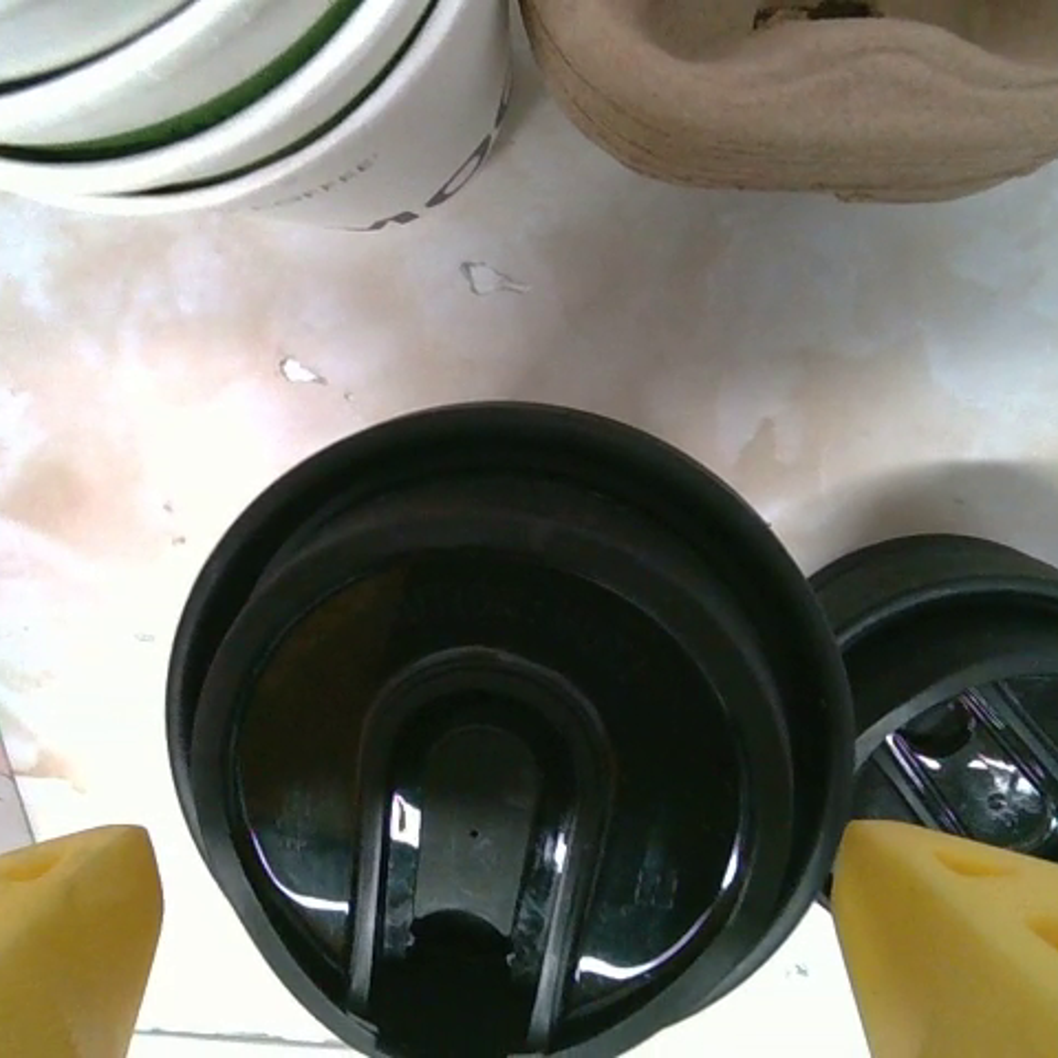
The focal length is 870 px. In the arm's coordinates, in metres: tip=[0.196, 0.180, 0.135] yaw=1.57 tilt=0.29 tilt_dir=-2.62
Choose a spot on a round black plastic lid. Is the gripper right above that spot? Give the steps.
Round black plastic lid: at (503, 730)
Going straight down, the gripper lands at: (501, 851)
Gap right in the image ≈ 0.001 m
Gap up in the image ≈ 0.015 m
Image right, in the arm's axes = (cos(yaw), sin(yaw)) = (cos(1.57), sin(1.57)) = (0.001, 1.000)
Image up, in the arm's axes = (-sin(yaw), cos(yaw)) = (-1.000, 0.001)
Move = gap right × image right + gap up × image up = 0.001 × (0.001, 1.000) + 0.015 × (-1.000, 0.001) = (-0.015, 0.001) m
Target = tip + move = (0.196, 0.180) + (-0.015, 0.001) = (0.181, 0.181) m
Length of the move = √((-0.015)² + 0.001²) = 0.015 m
Lined up (within 0.02 m)? 0.015 < 0.02, so yes
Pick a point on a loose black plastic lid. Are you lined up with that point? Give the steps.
Loose black plastic lid: at (1010, 695)
Going straight down, the gripper lands at: (501, 851)
Gap right in the image ≈ 0.087 m
Gap up in the image ≈ -0.008 m (as if seen from straight overhead; perspective puts the point's pixel above the landing spot)
Image right, in the arm's axes = (cos(yaw), sin(yaw)) = (cos(1.57), sin(1.57)) = (0.001, 1.000)
Image up, in the arm's axes = (-sin(yaw), cos(yaw)) = (-1.000, 0.001)
Move = gap right × image right + gap up × image up = 0.087 × (0.001, 1.000) + (-0.008) × (-1.000, 0.001) = (0.008, 0.087) m
Target = tip + move = (0.196, 0.180) + (0.008, 0.087) = (0.204, 0.267) m
Length of the move = √(0.008² + 0.087²) = 0.087 m
Lined up (within 0.02 m)? 0.087 ≥ 0.02, so no
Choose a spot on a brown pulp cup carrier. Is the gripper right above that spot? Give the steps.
Brown pulp cup carrier: at (845, 91)
Going straight down, the gripper lands at: (501, 851)
Gap right in the image ≈ 0.043 m
Gap up in the image ≈ 0.090 m
Image right, in the arm's axes = (cos(yaw), sin(yaw)) = (cos(1.57), sin(1.57)) = (0.001, 1.000)
Image up, in the arm's axes = (-sin(yaw), cos(yaw)) = (-1.000, 0.001)
Move = gap right × image right + gap up × image up = 0.043 × (0.001, 1.000) + 0.090 × (-1.000, 0.001) = (-0.090, 0.043) m
Target = tip + move = (0.196, 0.180) + (-0.090, 0.043) = (0.106, 0.223) m
Length of the move = √((-0.090)² + 0.043²) = 0.100 m
Lined up (within 0.02 m)? 0.100 ≥ 0.02, so no
